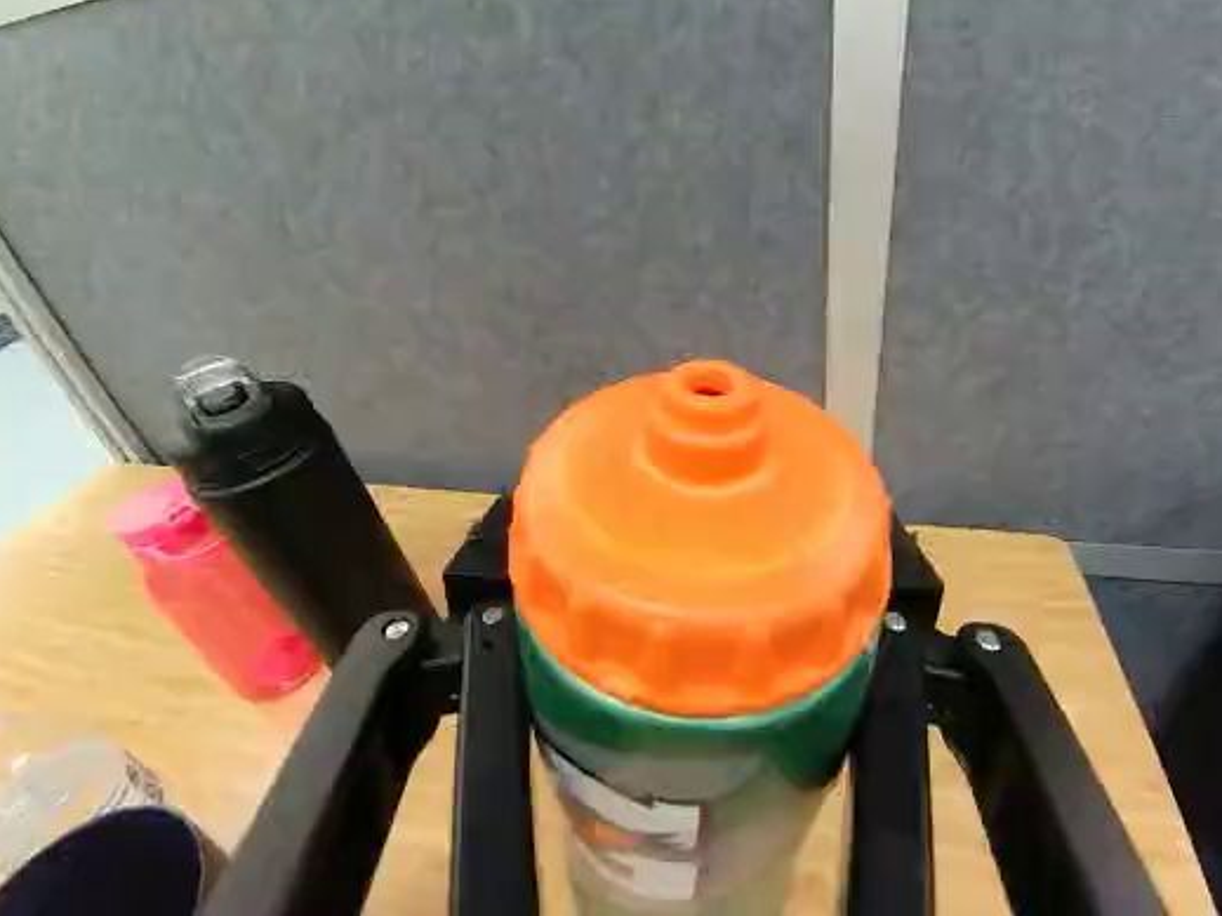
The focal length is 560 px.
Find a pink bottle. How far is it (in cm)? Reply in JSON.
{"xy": [220, 587], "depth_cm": 35.3}
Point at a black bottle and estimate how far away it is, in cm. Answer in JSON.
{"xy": [293, 507], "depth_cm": 30.8}
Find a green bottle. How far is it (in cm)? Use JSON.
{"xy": [700, 566], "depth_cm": 8.2}
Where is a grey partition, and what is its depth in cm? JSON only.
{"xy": [460, 144], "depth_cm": 41.5}
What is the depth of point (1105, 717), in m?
0.344
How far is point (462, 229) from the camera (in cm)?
45.2
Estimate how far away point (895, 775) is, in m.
0.093
